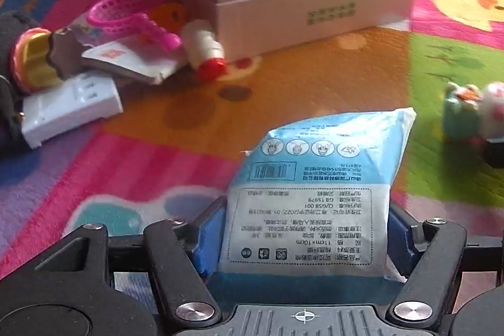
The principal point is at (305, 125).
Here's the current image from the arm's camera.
- What is the position of the toy in metres, measured from the camera along the axes x right, y down, z forward?
= (0.113, 0.000, 0.197)
- Write the position of the blue-and-white wipes packet relative to the camera as x, y, z, in metres, using the axes x right, y down, z forward.
= (0.003, 0.022, 0.128)
- Give the position of the white power strip in the camera frame (x right, y down, z forward), in metres.
= (-0.161, -0.007, 0.221)
